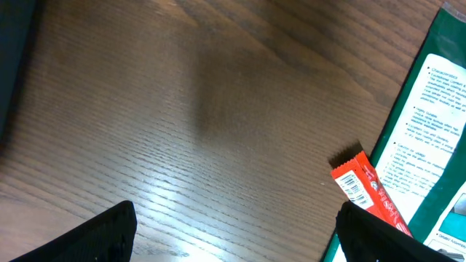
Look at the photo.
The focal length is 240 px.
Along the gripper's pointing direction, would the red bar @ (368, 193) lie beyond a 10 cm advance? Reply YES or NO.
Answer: NO
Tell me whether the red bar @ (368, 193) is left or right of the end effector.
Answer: right
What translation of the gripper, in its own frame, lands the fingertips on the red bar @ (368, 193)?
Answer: right by 10.8 cm, down by 5.6 cm, forward by 7.8 cm
